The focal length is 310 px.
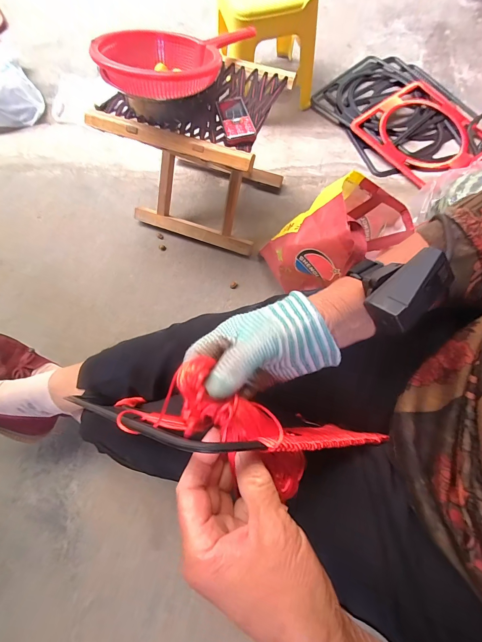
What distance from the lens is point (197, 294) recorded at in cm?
79.8

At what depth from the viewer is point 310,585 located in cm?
16.9

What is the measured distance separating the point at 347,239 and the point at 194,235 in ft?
1.41

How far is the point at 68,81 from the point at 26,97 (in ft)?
0.46

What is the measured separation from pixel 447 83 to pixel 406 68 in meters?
0.14

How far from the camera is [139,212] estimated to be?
83.1cm

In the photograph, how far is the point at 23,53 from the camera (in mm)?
1145

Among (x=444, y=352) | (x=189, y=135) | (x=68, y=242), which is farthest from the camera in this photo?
(x=68, y=242)

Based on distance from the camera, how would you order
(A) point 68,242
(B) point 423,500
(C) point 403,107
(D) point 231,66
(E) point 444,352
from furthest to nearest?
(C) point 403,107 → (A) point 68,242 → (D) point 231,66 → (E) point 444,352 → (B) point 423,500

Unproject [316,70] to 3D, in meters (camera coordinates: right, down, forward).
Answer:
(0.265, -0.878, 1.070)

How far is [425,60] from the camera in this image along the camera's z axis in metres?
1.04

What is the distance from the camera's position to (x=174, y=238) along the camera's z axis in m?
0.84

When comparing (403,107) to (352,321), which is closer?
(352,321)

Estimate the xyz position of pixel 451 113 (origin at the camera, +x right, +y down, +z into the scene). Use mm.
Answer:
(653, -647, 951)

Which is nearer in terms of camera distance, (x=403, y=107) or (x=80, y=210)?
(x=80, y=210)

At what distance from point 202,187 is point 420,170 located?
0.64 metres

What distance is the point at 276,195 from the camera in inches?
34.60

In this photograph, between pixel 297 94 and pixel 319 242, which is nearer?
pixel 319 242

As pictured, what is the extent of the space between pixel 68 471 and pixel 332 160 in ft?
3.54

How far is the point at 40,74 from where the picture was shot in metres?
1.09

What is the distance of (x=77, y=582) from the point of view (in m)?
0.60

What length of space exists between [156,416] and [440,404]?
251 mm

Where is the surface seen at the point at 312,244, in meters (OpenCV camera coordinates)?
(0.138, -0.149, 0.594)
